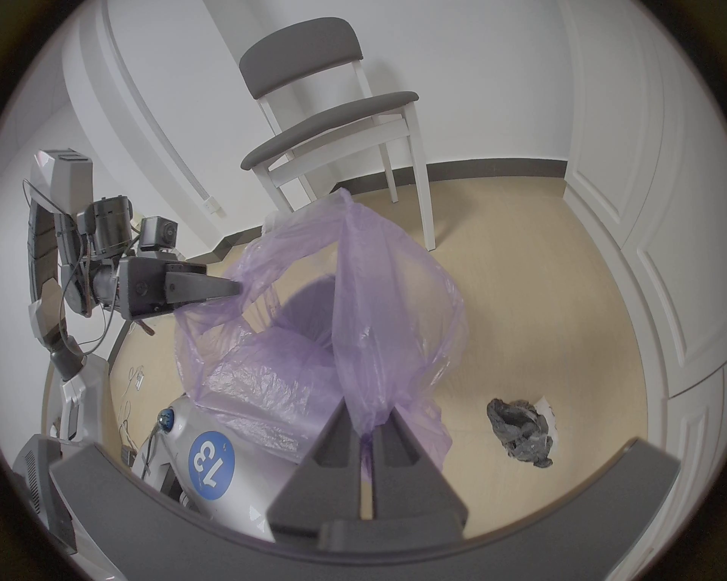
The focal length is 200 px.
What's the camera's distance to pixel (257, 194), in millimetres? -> 813
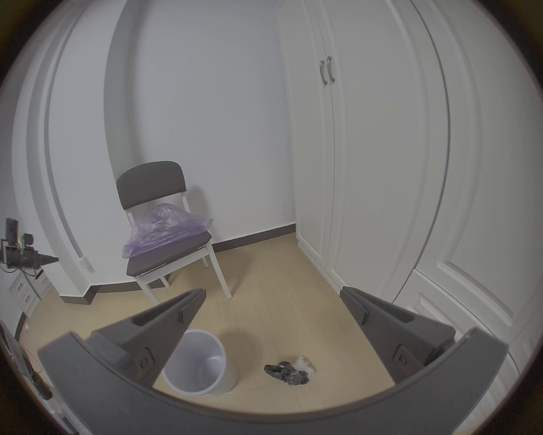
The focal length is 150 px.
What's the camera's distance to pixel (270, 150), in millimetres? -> 1015
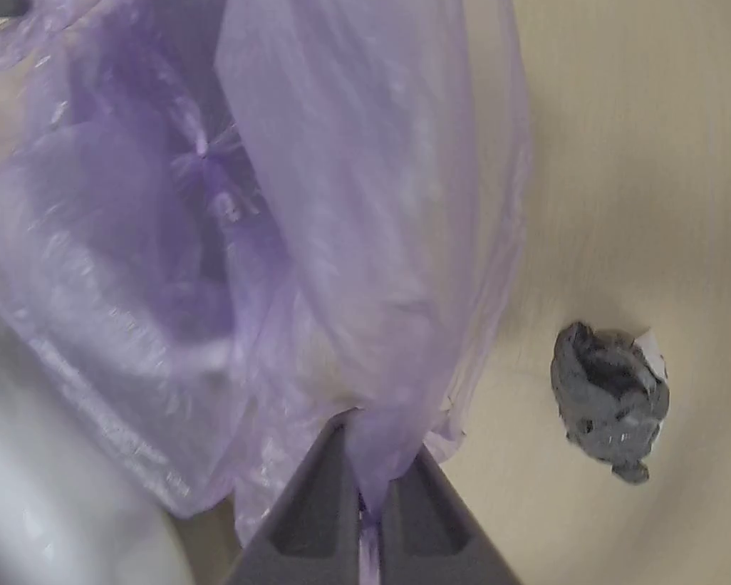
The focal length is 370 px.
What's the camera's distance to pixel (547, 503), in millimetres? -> 329
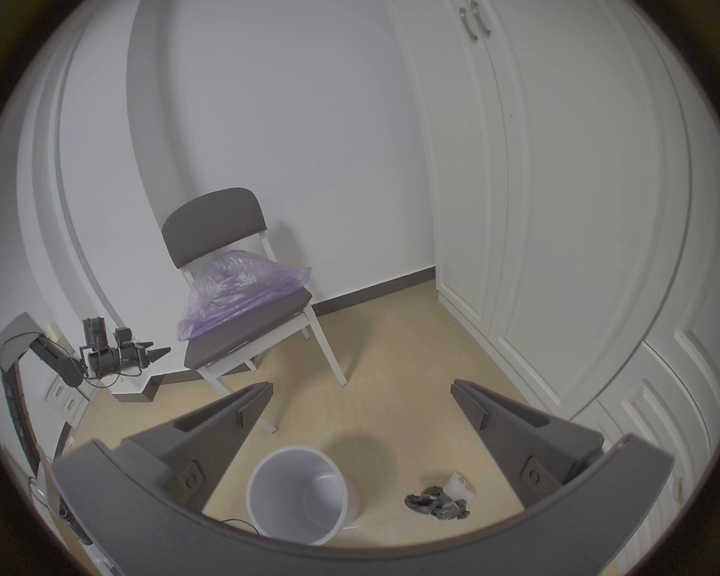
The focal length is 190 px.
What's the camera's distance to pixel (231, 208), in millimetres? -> 602
